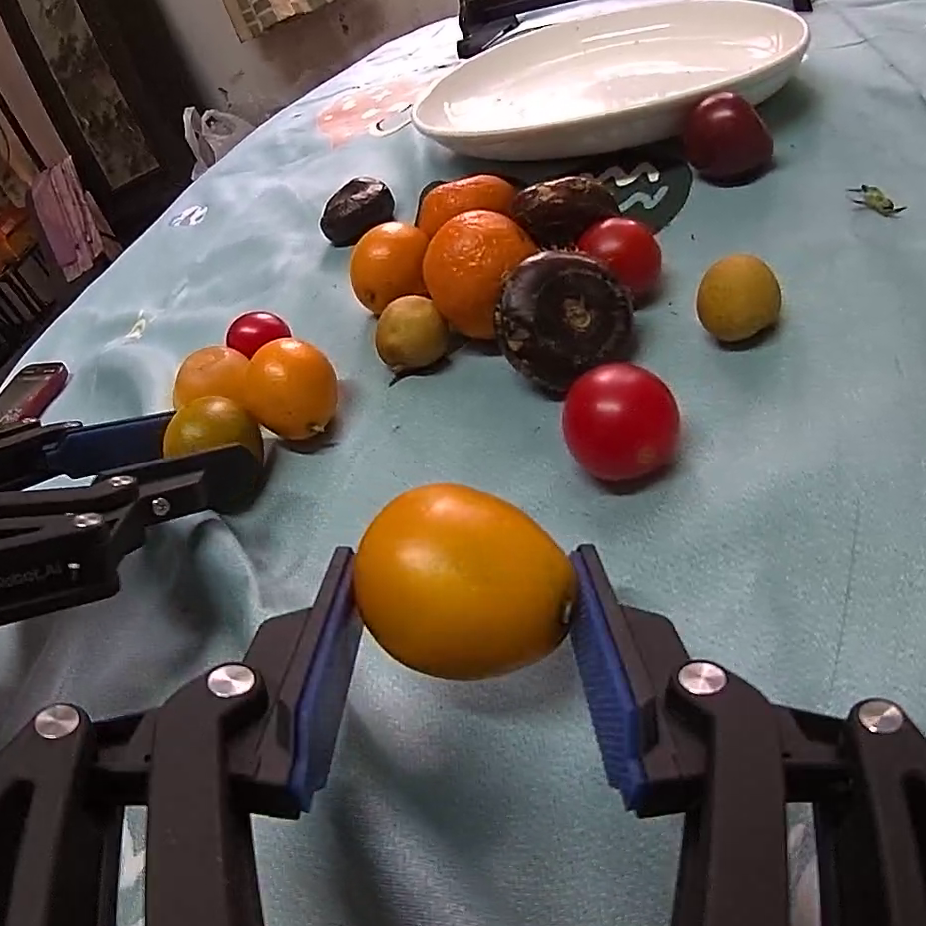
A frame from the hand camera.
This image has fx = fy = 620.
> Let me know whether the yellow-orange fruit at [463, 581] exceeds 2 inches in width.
nope
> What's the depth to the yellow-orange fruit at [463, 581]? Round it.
Depth: 4 inches.
